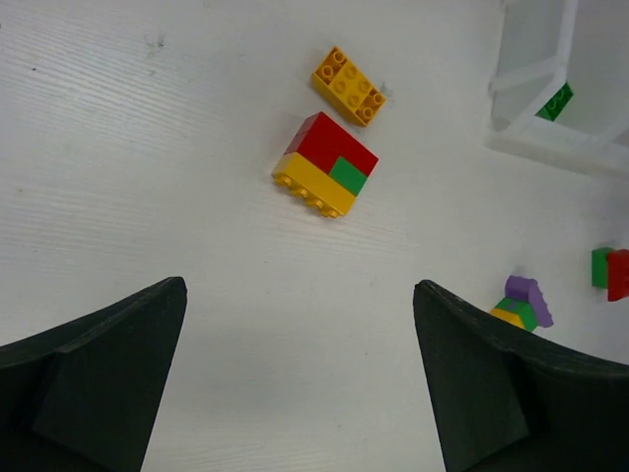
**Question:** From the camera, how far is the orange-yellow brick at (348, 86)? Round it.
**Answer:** Approx. 32 centimetres.

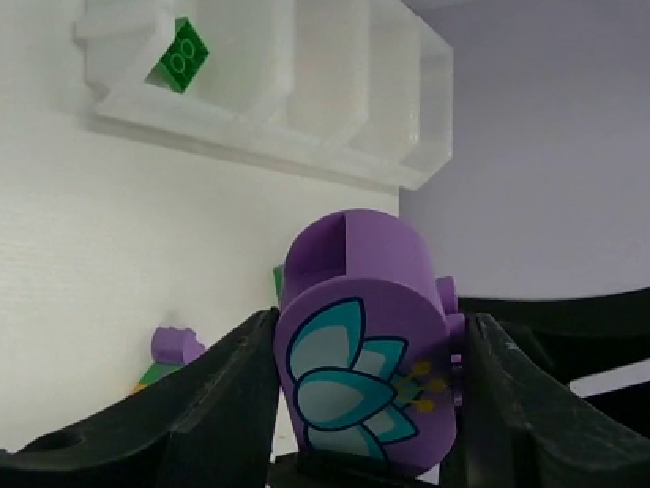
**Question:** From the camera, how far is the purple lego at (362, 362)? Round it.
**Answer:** Approx. 13 centimetres.

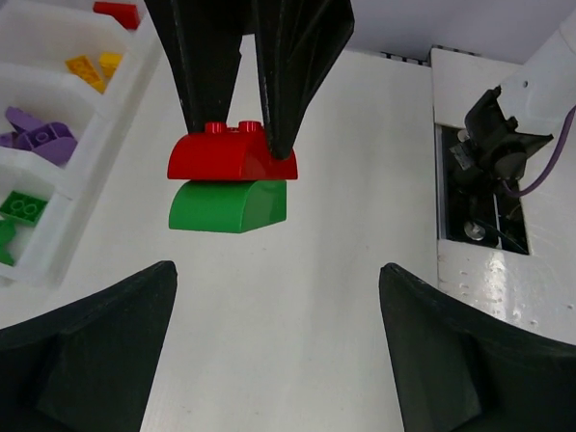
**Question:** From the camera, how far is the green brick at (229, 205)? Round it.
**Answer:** Approx. 13 centimetres.

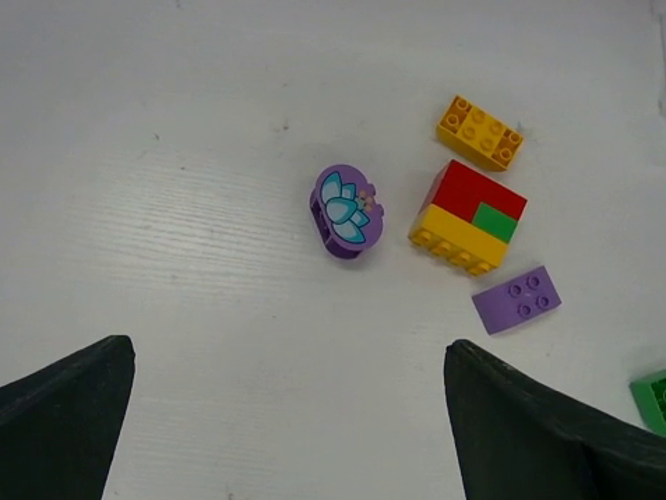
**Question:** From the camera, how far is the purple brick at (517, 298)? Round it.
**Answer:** Approx. 40 centimetres.

